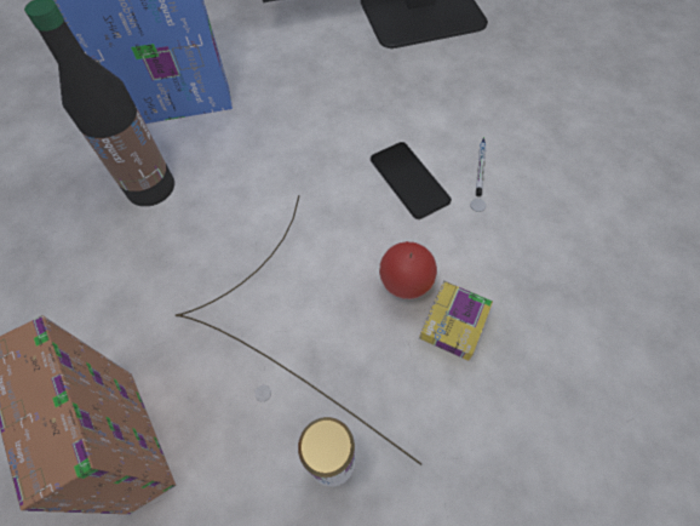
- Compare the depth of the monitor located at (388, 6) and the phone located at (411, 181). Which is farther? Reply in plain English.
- The monitor sits farther back.
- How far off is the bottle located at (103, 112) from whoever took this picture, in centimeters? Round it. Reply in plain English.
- It's roughly 58 cm from the lens.
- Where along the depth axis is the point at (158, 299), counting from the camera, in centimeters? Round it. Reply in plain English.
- Its depth is about 66 cm.
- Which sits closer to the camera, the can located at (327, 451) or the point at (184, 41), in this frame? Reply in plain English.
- Pretty sure it's the can located at (327, 451).
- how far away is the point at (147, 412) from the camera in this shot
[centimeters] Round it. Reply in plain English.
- Maybe 59 cm.
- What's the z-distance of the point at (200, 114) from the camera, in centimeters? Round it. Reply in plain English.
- Looks like 83 cm.
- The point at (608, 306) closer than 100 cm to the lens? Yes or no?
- Yes.
